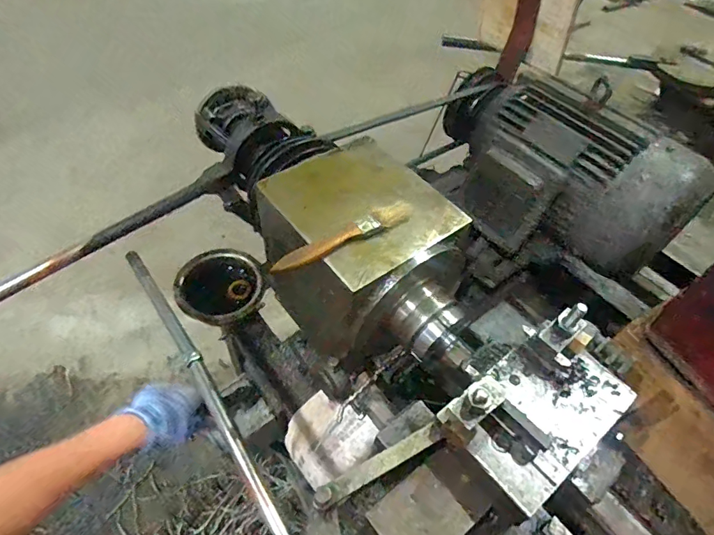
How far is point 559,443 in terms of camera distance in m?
0.414

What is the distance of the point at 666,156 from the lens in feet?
1.839

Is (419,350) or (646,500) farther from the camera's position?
(646,500)

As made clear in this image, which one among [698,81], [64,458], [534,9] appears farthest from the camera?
[698,81]

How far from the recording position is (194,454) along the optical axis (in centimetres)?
121.3

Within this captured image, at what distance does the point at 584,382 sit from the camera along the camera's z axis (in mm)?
455

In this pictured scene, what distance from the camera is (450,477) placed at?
43.4 cm

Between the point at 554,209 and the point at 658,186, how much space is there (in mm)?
119

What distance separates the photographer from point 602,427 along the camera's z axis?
42.7cm

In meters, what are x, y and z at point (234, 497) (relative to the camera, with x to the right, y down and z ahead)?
(-0.312, 0.588, 1.134)

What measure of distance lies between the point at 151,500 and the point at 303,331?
845 millimetres

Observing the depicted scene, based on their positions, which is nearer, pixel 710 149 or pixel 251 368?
pixel 251 368

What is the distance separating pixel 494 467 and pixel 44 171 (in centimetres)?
63.0

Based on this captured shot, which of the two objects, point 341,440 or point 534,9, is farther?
point 534,9

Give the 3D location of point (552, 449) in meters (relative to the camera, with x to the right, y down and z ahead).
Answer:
(0.180, 0.168, 0.409)

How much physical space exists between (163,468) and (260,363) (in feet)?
2.439

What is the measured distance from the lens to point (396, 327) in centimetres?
44.4

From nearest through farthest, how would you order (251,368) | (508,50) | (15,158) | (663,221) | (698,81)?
(15,158) < (663,221) < (251,368) < (508,50) < (698,81)

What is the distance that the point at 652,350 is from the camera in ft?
1.752

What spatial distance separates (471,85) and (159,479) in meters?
1.214

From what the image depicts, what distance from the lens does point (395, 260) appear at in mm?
416

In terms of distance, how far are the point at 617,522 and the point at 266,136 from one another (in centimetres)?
59.1

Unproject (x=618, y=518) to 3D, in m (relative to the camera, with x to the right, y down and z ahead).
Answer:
(0.265, 0.254, 0.450)
